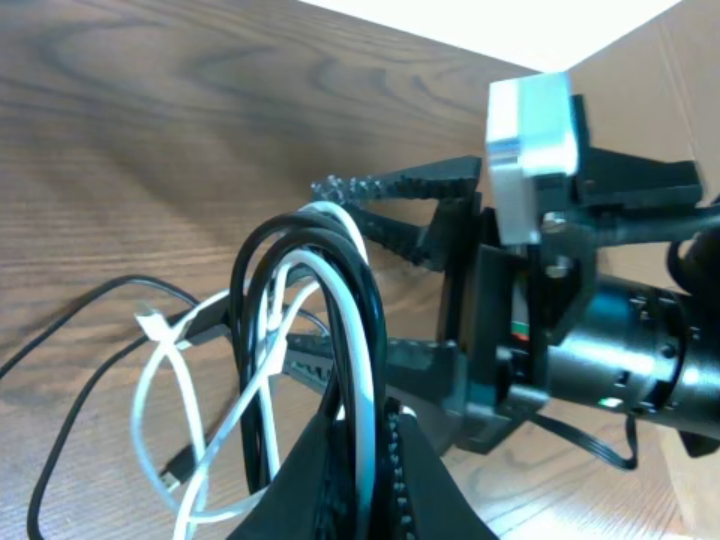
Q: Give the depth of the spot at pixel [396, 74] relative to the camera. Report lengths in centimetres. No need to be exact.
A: 60
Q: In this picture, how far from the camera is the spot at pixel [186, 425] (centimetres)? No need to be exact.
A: 35
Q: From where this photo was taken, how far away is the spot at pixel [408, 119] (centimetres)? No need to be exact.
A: 59
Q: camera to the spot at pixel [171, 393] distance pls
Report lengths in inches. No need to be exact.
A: 14
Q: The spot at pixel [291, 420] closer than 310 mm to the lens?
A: nope
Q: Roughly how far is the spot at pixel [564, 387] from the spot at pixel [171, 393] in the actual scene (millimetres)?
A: 274
